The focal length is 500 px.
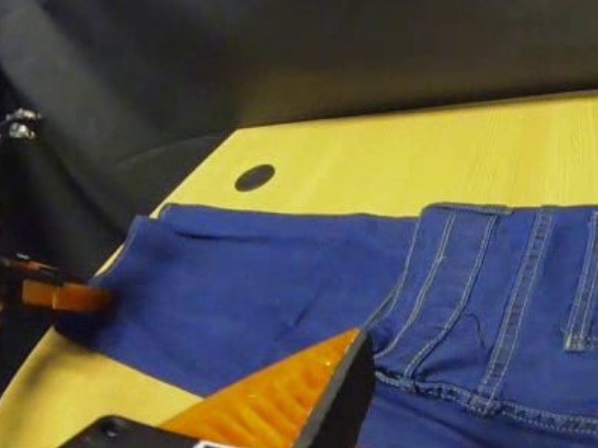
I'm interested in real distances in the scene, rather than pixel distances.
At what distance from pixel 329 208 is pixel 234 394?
0.35 meters

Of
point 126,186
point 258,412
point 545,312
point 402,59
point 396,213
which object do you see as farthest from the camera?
point 126,186

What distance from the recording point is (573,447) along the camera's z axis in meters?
0.19

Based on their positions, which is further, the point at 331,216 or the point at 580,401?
the point at 331,216

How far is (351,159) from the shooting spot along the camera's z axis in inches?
20.75

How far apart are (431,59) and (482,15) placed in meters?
0.08

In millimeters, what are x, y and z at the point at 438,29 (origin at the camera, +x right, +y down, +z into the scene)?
(134, -224, 439)

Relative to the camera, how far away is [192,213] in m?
0.57

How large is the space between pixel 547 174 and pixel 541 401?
23.9cm

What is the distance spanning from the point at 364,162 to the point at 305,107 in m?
0.15

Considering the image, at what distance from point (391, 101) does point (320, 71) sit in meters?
0.10

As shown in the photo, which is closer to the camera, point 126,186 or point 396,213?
point 396,213

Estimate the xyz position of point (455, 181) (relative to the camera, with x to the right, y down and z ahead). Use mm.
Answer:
(140, -42, 417)

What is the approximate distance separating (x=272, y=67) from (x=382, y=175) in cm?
22.5

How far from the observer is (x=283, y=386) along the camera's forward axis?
0.429ft

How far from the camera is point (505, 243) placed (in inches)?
11.73

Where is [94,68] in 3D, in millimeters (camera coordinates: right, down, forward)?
(-360, -253, 719)

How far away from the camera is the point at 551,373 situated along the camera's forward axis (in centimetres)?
21.9

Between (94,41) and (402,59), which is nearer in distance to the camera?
(402,59)

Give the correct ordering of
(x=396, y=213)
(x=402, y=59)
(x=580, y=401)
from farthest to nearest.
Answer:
(x=402, y=59), (x=396, y=213), (x=580, y=401)

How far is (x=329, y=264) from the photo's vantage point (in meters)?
0.38

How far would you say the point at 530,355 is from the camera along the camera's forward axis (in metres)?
0.23

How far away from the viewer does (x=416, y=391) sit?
0.853 ft
